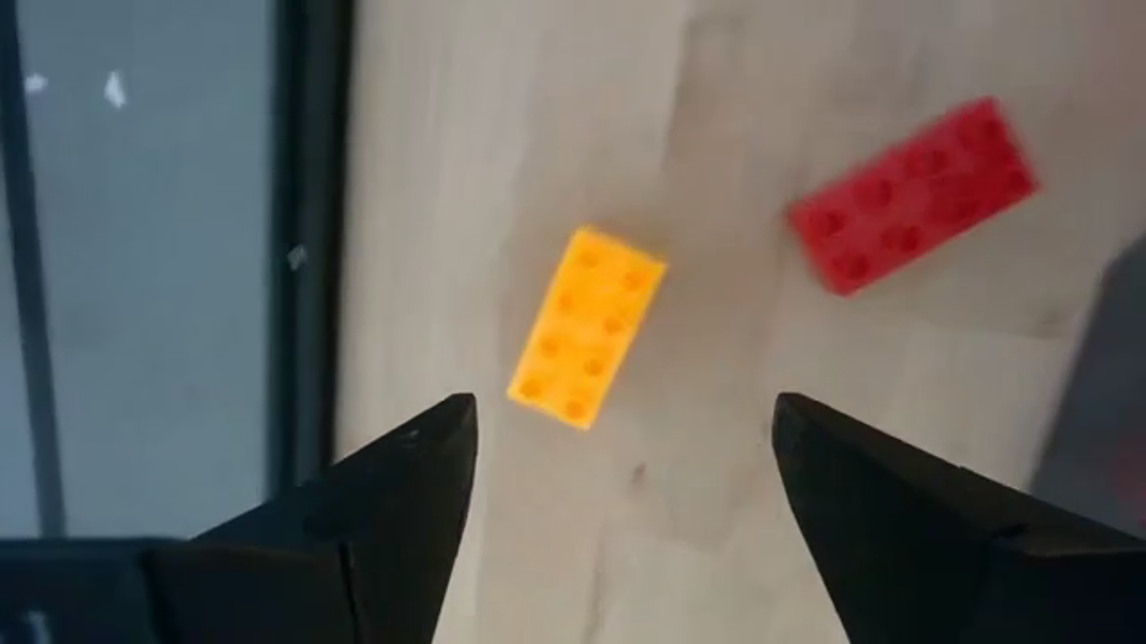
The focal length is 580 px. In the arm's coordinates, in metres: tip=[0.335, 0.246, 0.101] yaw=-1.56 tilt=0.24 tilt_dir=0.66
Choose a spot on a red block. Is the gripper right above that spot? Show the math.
Red block: at (910, 174)
Going straight down, the gripper lands at: (648, 336)
Error right in the image: about 0.076 m
Error up in the image: about 0.054 m
Image right, in the arm's axes = (cos(yaw), sin(yaw)) = (cos(-1.56), sin(-1.56)) = (0.011, -1.000)
Image up, in the arm's axes = (-sin(yaw), cos(yaw)) = (1.000, 0.011)
Move = error right * image right + error up * image up = 0.076 * (0.011, -1.000) + 0.054 * (1.000, 0.011) = (0.055, -0.075) m
New position = tip + move = (0.335, 0.246) + (0.055, -0.075) = (0.390, 0.171) m
Distance to move = sqrt(0.055^2 + (-0.075)^2) = 0.093 m
Lined up (within 0.02 m)? 0.093 >= 0.02, so no
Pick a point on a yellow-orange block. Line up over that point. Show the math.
Yellow-orange block: at (586, 326)
Going straight down, the gripper lands at: (648, 336)
Error right in the image: about -0.020 m
Error up in the image: about 0.007 m
Image right, in the arm's axes = (cos(yaw), sin(yaw)) = (cos(-1.56), sin(-1.56)) = (0.011, -1.000)
Image up, in the arm's axes = (-sin(yaw), cos(yaw)) = (1.000, 0.011)
Move = error right * image right + error up * image up = -0.020 * (0.011, -1.000) + 0.007 * (1.000, 0.011) = (0.007, 0.020) m
New position = tip + move = (0.335, 0.246) + (0.007, 0.020) = (0.342, 0.266) m
Distance to move = sqrt(0.007^2 + 0.020^2) = 0.021 m
Lined up to begin with (within 0.02 m)? 0.021 >= 0.02, so no
